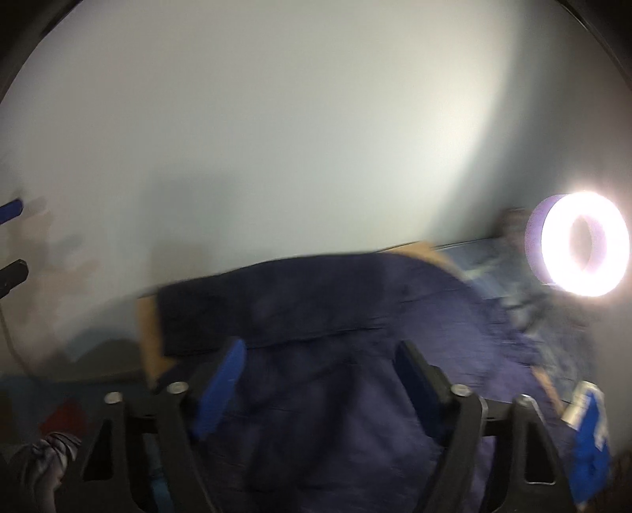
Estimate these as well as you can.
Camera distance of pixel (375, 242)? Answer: Approximately 480 mm.
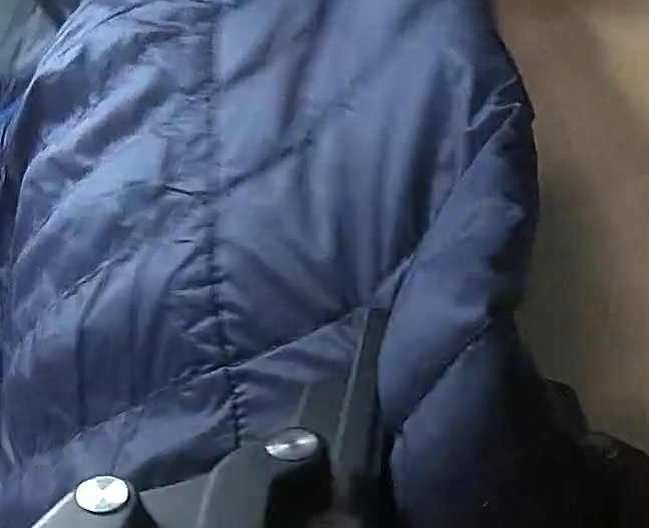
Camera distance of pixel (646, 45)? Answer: Approximately 161 mm.
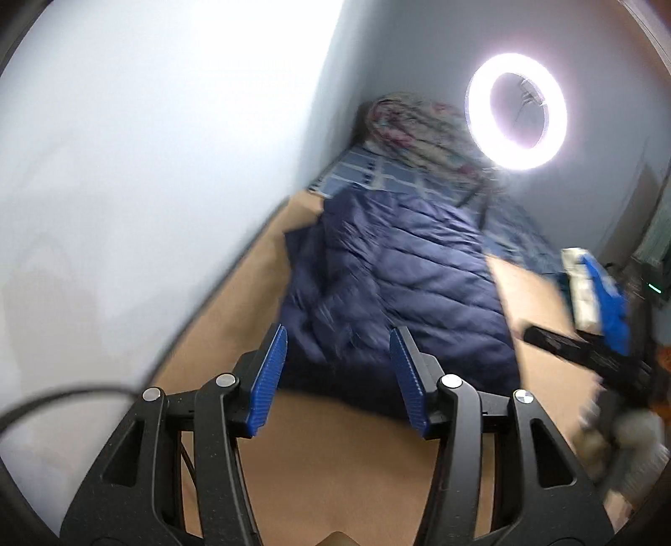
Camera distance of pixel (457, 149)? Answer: Approximately 914 mm.
